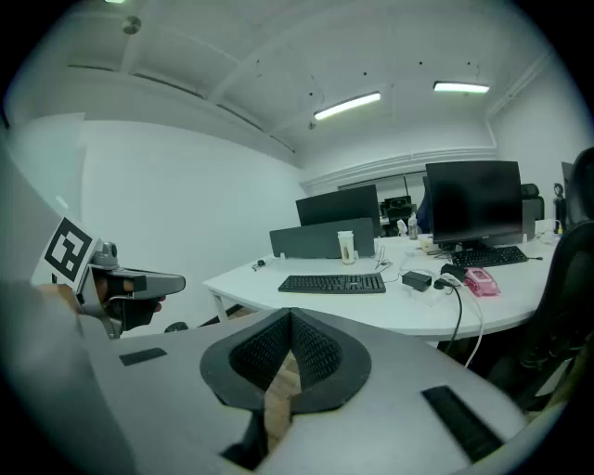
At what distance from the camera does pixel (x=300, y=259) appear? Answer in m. Roughly 1.09 m.
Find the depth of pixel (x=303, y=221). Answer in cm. Roughly 116 cm.
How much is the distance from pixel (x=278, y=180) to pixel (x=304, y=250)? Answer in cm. Roughly 231 cm.
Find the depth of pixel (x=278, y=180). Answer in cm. Roughly 291 cm.
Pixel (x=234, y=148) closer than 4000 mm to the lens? Yes.
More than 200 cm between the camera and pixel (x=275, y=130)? Yes.
